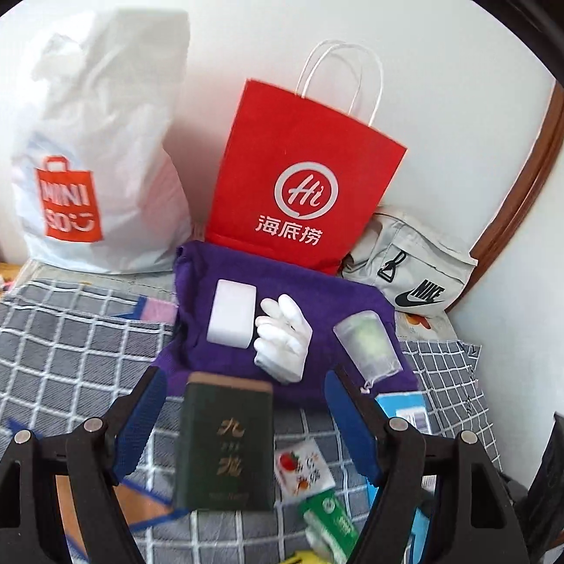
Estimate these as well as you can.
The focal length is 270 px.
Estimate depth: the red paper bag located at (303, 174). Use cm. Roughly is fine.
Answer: Roughly 30 cm from the viewpoint.
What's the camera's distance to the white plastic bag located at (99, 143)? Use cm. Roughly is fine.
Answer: Close to 18 cm.
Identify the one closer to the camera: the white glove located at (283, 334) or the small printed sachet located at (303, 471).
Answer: Should be the small printed sachet.
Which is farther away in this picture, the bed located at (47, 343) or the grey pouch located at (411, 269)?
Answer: Looks like the grey pouch.
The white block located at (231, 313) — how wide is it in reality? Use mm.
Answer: Best guess: 51 mm.
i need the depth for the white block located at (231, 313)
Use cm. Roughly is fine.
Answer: Roughly 31 cm from the viewpoint.
